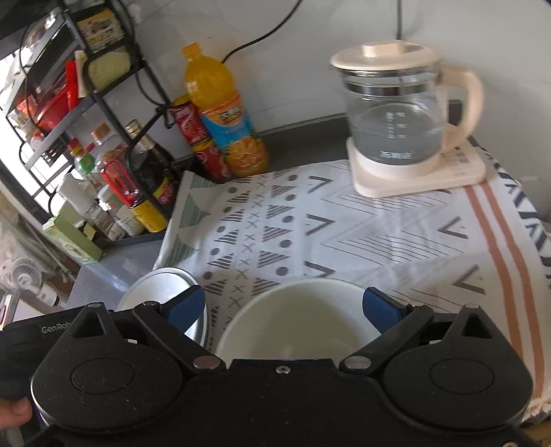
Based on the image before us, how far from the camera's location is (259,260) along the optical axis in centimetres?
36.9

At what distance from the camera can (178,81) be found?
424 mm

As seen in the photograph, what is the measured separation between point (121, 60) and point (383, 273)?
54.5 cm

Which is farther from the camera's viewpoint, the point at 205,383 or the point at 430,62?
the point at 430,62

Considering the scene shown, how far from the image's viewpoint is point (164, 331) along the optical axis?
69 mm

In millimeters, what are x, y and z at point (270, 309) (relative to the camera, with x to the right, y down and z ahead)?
(-11, 72, 215)

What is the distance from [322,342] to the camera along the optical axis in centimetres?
23.9

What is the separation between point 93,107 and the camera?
44.2 centimetres

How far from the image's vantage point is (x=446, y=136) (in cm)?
32.0

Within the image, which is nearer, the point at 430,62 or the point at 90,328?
the point at 90,328

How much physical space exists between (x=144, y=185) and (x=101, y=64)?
0.234 meters

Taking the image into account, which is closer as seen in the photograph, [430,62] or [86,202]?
[430,62]

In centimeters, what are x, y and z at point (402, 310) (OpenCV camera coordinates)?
(4.9, 3.4, 9.3)

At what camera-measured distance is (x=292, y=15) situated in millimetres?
310

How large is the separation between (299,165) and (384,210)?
190 millimetres

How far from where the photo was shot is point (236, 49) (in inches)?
14.20

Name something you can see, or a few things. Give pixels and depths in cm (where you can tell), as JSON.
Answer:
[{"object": "orange juice bottle", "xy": [224, 113], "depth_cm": 39.6}, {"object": "plates", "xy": [161, 292], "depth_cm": 37.0}, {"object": "white bowl", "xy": [299, 319], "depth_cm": 22.6}, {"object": "black rack", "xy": [113, 119], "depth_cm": 31.0}, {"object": "red can", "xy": [201, 147], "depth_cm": 47.6}, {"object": "glass kettle", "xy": [395, 116]}]

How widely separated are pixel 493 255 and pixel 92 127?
83.7 cm
